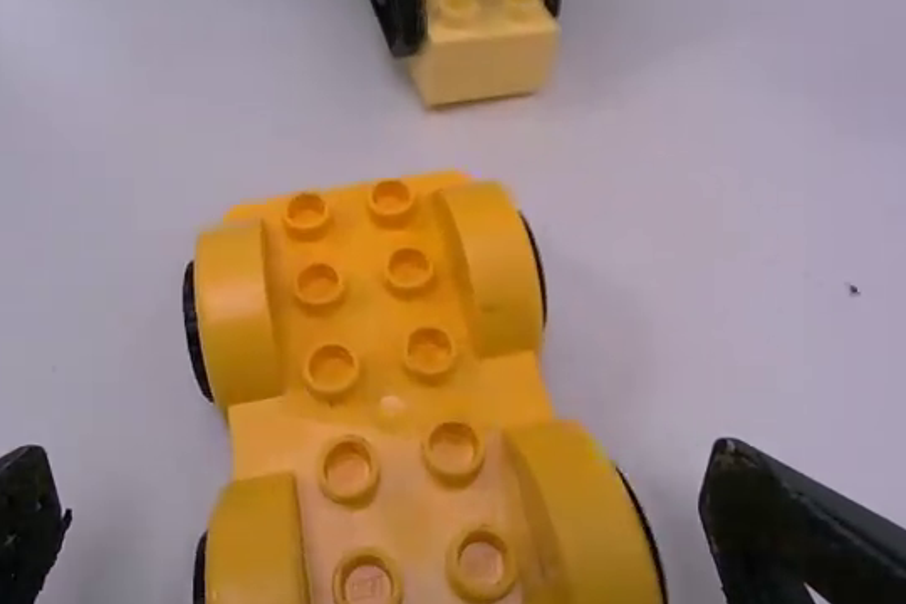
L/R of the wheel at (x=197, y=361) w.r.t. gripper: left
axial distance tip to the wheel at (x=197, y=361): 2 cm
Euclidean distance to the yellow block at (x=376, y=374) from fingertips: 2 cm
